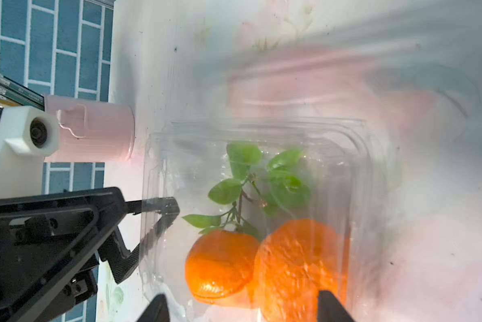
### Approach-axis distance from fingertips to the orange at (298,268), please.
Roughly 0.030 m

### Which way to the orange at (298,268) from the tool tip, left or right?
Right

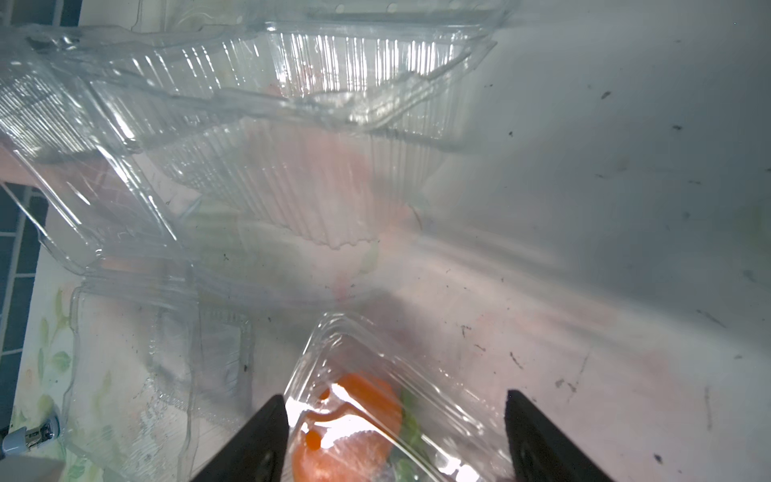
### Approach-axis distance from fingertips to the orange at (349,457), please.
Roughly 0.048 m

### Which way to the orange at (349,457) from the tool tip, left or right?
Left

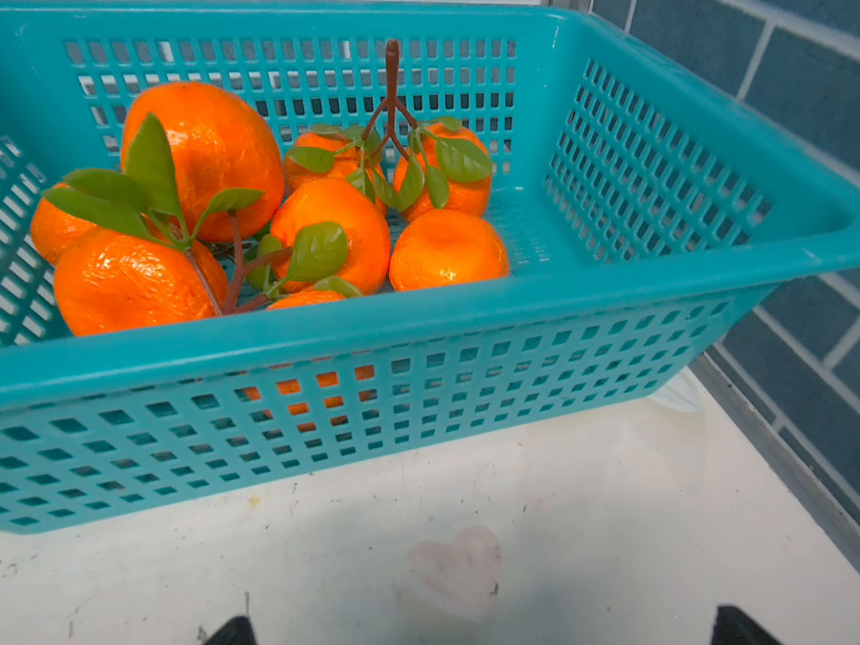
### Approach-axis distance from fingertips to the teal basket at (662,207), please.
Roughly 0.191 m

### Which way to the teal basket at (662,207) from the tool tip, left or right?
Right

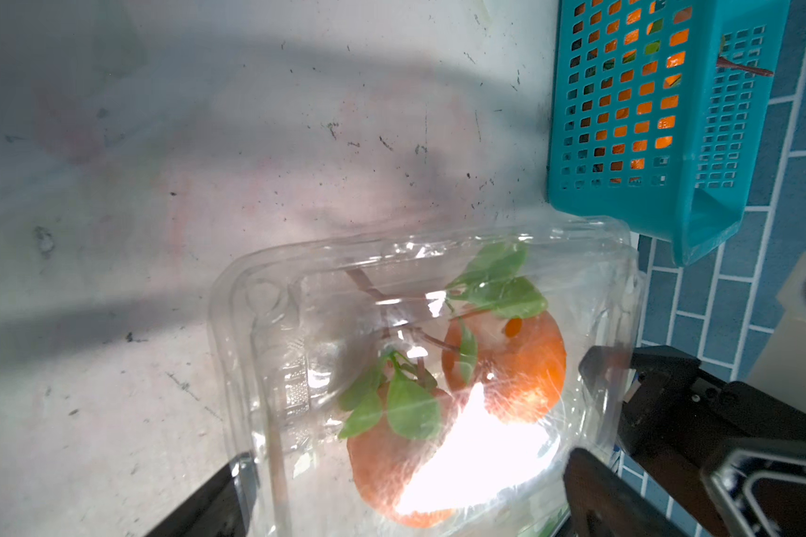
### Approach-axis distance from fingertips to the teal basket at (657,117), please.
Roughly 0.153 m

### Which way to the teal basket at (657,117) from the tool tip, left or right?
Right

